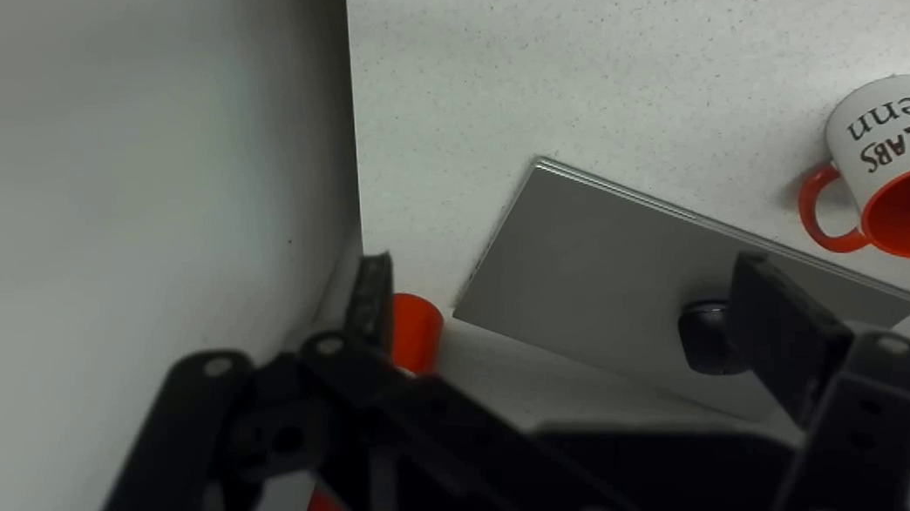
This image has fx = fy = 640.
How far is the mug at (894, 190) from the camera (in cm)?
44.3
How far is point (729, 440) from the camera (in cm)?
9.4
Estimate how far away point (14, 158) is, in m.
0.33
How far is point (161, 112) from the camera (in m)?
0.43
